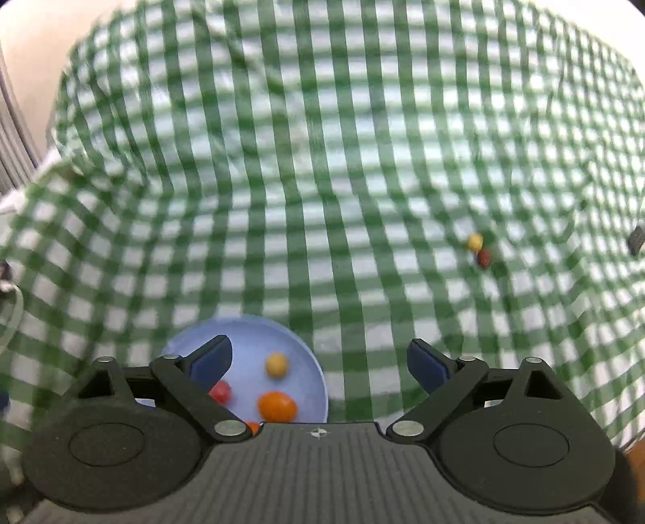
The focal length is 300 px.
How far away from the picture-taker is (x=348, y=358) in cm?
33.3

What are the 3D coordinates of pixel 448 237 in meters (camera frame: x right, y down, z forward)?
(0.205, -0.052, 0.447)

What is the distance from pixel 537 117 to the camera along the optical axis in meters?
0.476

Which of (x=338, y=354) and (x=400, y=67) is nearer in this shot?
(x=338, y=354)

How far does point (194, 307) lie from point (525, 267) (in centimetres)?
49.9

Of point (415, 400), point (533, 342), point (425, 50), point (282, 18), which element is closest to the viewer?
point (415, 400)

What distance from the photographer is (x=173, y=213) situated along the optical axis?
50.1 centimetres

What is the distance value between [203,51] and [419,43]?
40.2 cm

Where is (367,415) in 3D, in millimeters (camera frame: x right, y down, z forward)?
(49, 151, 283)

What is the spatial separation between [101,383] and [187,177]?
526mm

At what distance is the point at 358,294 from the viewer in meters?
0.391

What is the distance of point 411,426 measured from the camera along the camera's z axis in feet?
0.188

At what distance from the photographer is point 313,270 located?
42.0cm

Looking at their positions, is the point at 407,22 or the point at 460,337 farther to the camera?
the point at 407,22

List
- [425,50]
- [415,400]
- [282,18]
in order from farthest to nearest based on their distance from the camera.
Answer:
[425,50] → [282,18] → [415,400]

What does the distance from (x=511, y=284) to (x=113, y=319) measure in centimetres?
58.4

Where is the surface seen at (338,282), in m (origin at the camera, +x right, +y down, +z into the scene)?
(0.025, 0.016, 0.406)

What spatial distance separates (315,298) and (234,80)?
1.338 ft

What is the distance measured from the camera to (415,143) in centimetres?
51.8

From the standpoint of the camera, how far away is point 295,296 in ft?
1.296

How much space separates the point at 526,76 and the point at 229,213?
707 mm

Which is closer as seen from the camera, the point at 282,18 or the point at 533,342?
the point at 533,342

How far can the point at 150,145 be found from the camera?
1.537 ft
